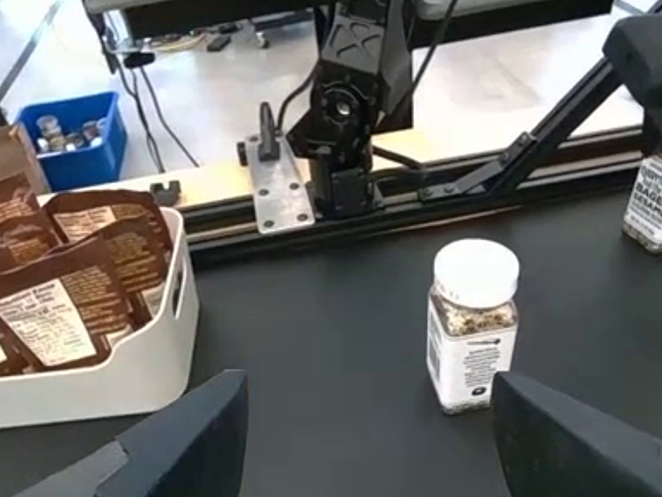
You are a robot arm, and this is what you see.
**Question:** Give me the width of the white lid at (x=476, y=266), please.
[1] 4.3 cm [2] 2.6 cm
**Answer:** 1

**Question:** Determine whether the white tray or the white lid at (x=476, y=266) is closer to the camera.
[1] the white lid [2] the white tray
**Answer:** 1

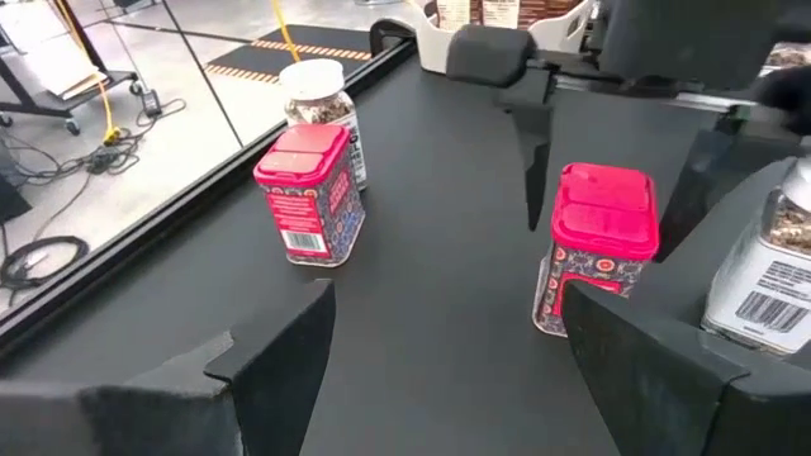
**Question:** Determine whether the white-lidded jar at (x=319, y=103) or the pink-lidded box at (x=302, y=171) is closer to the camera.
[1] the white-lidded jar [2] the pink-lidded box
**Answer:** 2

